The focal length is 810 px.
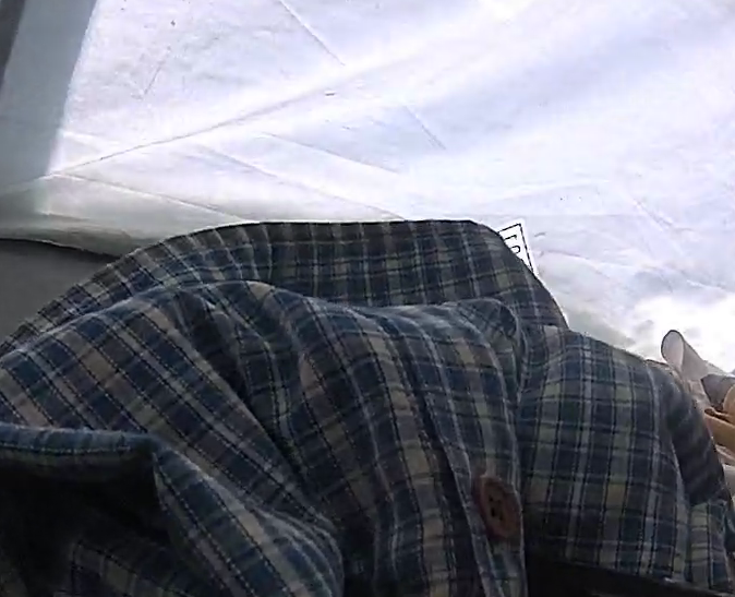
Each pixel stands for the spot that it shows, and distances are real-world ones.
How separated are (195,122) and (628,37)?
0.328 m

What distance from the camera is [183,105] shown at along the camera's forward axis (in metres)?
0.511

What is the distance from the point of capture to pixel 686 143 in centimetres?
66.4

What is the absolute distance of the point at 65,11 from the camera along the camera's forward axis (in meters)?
0.447

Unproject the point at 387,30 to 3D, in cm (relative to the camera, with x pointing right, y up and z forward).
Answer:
(1.6, 18.0, 52.4)

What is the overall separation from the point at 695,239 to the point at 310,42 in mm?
428

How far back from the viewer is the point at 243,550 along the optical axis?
112 millimetres

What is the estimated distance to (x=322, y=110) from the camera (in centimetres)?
55.2

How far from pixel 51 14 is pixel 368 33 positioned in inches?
7.96

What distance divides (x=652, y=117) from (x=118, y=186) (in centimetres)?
42.4

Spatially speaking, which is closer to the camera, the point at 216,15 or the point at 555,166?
the point at 216,15

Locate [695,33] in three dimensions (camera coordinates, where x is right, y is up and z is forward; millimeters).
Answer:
(262, 216, 591)

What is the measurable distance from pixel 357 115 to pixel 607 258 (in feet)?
0.976

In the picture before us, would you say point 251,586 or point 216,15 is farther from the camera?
point 216,15

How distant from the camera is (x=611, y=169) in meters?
0.668

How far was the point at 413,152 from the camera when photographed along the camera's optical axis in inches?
23.82

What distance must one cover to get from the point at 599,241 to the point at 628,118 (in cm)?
12.8

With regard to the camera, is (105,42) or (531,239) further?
(531,239)

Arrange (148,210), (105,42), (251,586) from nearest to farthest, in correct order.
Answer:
(251,586) < (105,42) < (148,210)

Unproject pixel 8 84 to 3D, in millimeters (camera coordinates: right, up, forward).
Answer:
(-218, 138, 460)

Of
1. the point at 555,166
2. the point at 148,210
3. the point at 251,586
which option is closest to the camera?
the point at 251,586

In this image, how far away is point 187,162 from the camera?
0.541 m

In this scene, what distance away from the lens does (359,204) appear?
623 millimetres
